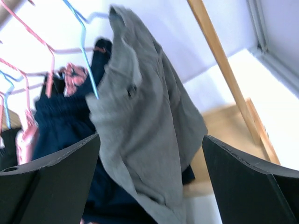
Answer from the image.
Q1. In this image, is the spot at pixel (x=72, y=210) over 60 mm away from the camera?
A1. Yes.

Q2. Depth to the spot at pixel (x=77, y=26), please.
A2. The spot at pixel (x=77, y=26) sits about 59.2 cm away.

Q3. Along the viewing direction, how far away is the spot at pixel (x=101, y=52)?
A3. Close to 40.1 cm.

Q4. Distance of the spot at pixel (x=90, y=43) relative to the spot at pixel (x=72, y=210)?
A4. About 65.2 cm, straight-line.

